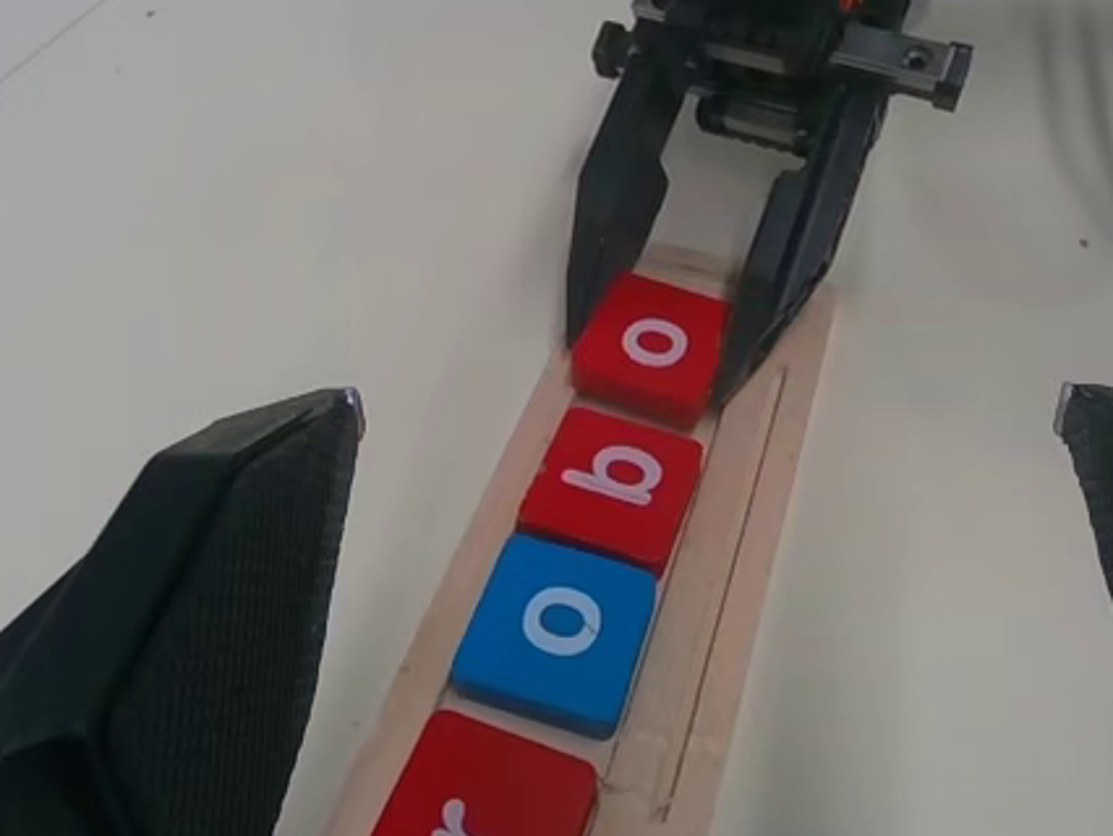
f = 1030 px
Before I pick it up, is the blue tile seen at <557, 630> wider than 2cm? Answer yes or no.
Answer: yes
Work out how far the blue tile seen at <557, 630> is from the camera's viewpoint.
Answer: roughly 19.1cm
